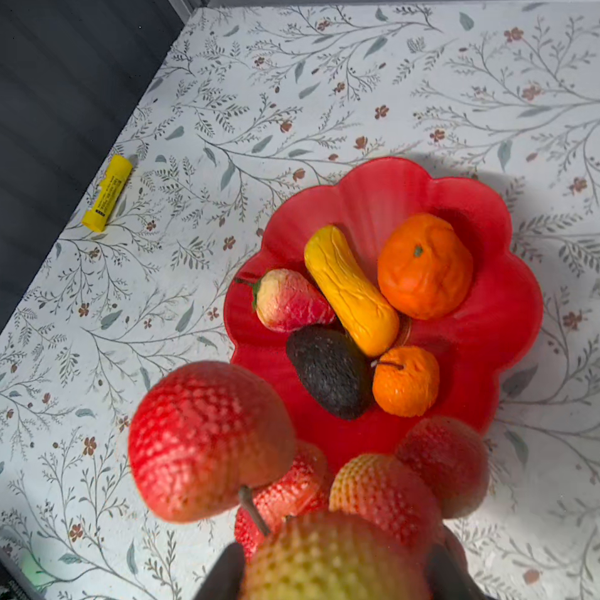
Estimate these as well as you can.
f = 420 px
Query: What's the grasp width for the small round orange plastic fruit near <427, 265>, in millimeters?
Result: ~70 mm.
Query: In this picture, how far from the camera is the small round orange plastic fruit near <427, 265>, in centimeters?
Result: ~30.3 cm.
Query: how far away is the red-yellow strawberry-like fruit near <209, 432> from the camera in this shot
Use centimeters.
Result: ~10.0 cm.
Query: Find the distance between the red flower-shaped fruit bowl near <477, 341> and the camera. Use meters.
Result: ~0.324 m.
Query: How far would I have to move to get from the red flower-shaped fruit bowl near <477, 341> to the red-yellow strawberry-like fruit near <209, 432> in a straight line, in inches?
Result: ~10.4 in.
